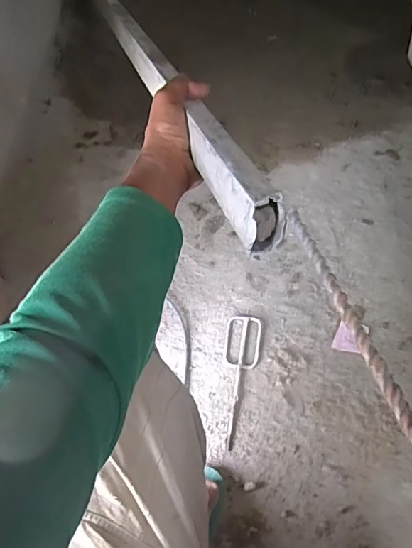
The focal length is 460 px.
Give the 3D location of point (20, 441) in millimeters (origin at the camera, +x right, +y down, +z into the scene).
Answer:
(-83, 74, 202)

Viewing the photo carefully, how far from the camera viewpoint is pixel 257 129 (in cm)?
111.8

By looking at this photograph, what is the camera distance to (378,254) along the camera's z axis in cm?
93.5

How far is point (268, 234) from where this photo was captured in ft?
1.189

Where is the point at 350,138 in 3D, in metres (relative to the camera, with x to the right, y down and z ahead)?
(0.342, -0.321, 1.096)

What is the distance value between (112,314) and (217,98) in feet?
3.177

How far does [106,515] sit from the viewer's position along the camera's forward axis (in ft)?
1.151

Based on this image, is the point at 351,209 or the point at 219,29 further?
the point at 219,29

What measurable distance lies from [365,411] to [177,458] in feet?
1.578

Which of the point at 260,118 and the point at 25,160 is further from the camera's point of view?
the point at 260,118

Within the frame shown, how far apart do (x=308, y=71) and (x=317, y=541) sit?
3.593ft

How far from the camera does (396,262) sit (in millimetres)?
924

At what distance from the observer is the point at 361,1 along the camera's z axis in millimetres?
1361

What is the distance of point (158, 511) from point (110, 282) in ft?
0.639

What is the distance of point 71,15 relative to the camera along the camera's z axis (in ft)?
4.577

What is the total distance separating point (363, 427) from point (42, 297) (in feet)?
2.063

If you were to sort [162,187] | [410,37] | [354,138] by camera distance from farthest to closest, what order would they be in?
[410,37] > [354,138] > [162,187]

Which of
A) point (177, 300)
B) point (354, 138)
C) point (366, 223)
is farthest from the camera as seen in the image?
point (354, 138)

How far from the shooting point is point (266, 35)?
132.2 cm

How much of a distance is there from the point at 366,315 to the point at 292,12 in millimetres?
1002

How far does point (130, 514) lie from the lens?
1.174 ft

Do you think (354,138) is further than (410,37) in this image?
No

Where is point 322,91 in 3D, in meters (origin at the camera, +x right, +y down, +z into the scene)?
(0.300, -0.467, 1.195)
